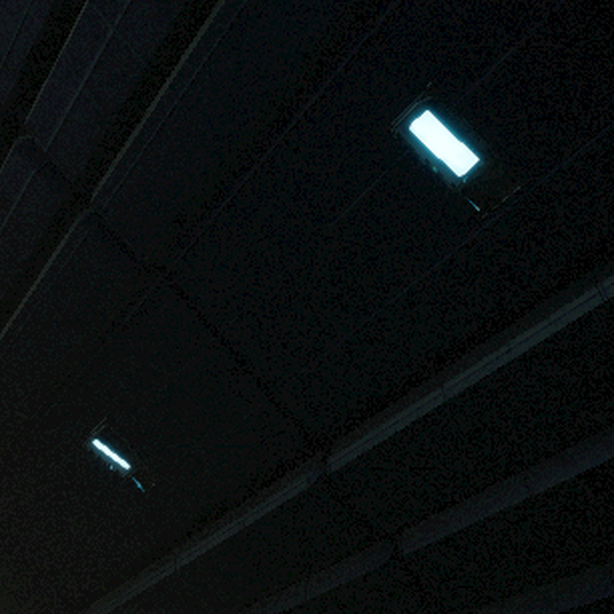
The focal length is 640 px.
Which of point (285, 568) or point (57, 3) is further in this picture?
point (285, 568)

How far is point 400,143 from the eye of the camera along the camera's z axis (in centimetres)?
433

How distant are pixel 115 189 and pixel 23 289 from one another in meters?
2.21

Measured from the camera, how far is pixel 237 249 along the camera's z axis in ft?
18.4

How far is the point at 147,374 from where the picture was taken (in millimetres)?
7047

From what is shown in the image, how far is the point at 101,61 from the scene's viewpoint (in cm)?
511

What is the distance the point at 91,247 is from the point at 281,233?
2.01 m

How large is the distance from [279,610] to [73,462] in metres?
3.08

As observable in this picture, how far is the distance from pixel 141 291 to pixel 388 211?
2.89 meters

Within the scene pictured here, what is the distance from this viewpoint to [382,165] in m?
4.49

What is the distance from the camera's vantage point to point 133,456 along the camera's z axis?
7814 mm

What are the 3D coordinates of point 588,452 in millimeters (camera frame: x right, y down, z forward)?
(2012, 1003, 4578)

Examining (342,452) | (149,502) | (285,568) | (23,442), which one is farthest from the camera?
(23,442)

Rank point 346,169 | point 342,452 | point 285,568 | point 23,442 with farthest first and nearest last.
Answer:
point 23,442 > point 285,568 > point 342,452 > point 346,169

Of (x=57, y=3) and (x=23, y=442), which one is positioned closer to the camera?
(x=57, y=3)

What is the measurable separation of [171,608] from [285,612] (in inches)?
71.6

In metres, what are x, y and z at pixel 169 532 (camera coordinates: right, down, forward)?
(-1.50, 2.47, 8.20)

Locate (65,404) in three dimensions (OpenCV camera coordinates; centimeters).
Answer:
(-270, 101, 810)

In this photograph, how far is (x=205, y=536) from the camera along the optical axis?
7.73 metres

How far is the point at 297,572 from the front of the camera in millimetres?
6892

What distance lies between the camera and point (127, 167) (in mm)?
5512

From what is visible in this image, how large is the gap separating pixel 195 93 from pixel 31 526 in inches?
290
